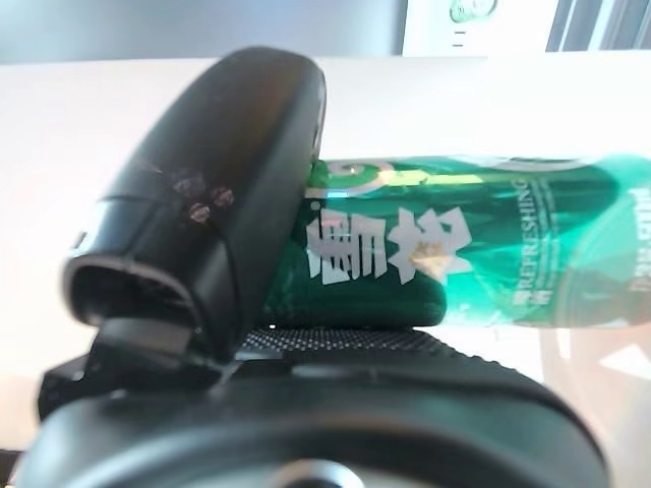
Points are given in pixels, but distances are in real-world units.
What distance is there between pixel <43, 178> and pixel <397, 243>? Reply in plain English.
From pixel <43, 178> to pixel <397, 243> it is 34.5 cm.

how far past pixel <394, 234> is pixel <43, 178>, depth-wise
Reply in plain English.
The depth of pixel <43, 178> minus the depth of pixel <394, 234> comes out to 21.2 cm.

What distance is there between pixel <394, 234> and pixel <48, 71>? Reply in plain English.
Measured in 3D, the distance from pixel <394, 234> to pixel <48, 71> is 32.2 cm.

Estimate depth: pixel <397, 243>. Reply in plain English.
Measured from the camera, pixel <397, 243> is 7.3 cm away.

